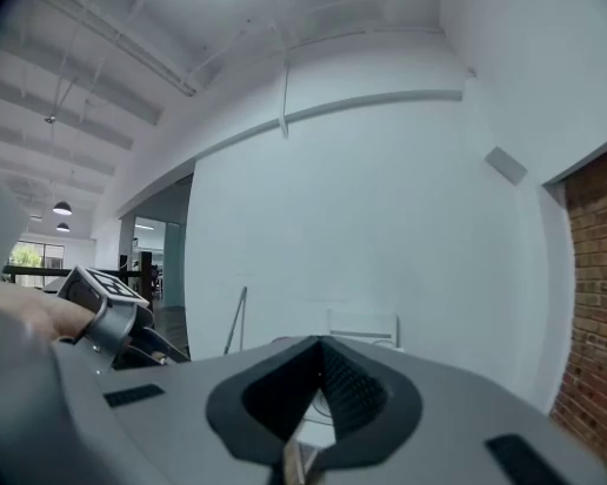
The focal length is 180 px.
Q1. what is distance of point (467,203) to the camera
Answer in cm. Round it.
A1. 65 cm

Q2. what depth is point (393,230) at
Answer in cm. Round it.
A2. 79 cm

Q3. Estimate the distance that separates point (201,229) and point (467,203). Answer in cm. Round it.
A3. 176 cm

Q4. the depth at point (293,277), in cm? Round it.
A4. 97 cm

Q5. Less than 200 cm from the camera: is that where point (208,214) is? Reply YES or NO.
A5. YES

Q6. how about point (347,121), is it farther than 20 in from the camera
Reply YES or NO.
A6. YES

